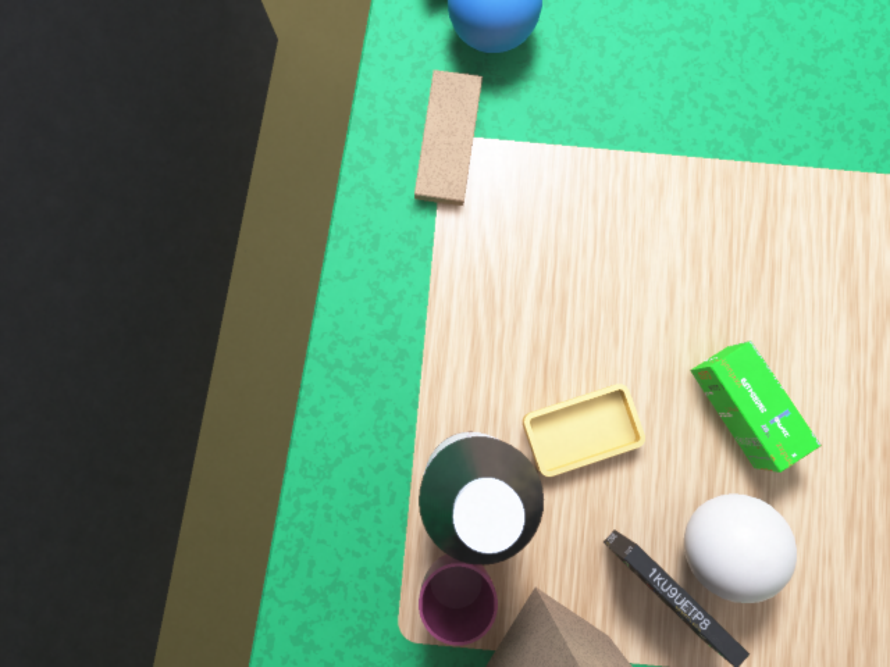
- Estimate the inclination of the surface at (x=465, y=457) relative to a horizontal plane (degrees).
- 64°.
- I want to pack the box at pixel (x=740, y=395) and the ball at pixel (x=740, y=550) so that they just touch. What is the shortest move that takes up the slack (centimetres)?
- 2.1 cm.
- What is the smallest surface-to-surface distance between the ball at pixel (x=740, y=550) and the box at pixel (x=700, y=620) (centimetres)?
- 1.2 cm.
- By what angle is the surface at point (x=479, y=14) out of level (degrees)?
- 51°.
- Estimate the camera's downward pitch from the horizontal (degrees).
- 83°.
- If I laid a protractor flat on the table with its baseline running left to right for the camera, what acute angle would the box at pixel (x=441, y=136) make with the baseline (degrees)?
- 82°.
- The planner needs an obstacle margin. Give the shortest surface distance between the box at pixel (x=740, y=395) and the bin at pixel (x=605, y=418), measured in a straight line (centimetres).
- 4.9 cm.
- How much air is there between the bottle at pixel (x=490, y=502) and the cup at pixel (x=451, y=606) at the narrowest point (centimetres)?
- 1.4 cm.
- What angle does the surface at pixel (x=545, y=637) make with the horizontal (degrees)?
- 90°.
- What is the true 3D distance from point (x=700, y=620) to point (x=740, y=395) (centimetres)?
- 14.1 cm.
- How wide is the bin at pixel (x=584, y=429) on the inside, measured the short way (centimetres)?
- 3.7 cm.
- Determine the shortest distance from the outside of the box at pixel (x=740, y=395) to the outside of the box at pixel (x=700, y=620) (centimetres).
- 9.8 cm.
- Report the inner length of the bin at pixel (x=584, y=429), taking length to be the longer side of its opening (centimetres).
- 6.8 cm.
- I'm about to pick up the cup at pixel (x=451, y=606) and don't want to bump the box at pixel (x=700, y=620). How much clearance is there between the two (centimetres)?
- 8.0 cm.
